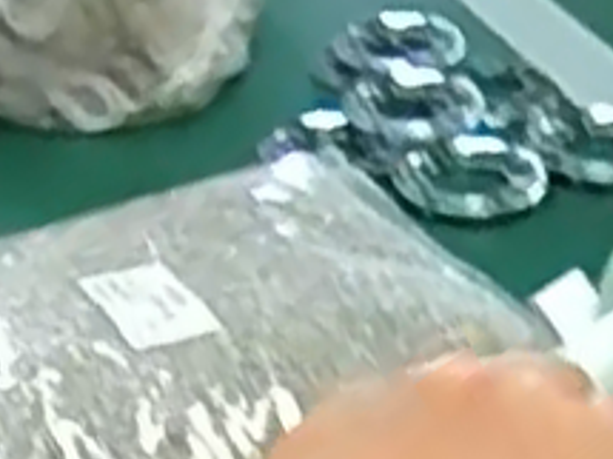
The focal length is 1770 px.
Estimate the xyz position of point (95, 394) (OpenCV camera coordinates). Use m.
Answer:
(-0.064, 0.051, 0.537)

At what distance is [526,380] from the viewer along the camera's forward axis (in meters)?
0.42

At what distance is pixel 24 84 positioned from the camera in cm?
77.0

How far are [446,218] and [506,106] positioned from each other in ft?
0.28

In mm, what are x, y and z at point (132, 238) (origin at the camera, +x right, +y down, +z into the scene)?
(-61, 3, 618)

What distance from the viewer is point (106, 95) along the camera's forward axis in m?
0.76

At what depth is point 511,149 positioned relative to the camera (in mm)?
735

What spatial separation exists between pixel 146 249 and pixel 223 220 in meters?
0.04

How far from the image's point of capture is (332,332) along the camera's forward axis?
56.9 centimetres

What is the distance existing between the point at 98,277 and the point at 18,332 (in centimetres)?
3.9

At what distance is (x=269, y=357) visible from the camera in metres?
0.56

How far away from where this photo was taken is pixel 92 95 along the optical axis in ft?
2.53

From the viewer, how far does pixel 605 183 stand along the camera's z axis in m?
0.73

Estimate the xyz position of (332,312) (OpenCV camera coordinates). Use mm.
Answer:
(8, 26, 574)

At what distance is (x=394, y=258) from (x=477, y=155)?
12.6 centimetres

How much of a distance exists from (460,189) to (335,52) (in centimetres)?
12.4

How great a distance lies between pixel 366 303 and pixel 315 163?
6.38 inches

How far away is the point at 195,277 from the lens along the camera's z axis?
1.929ft
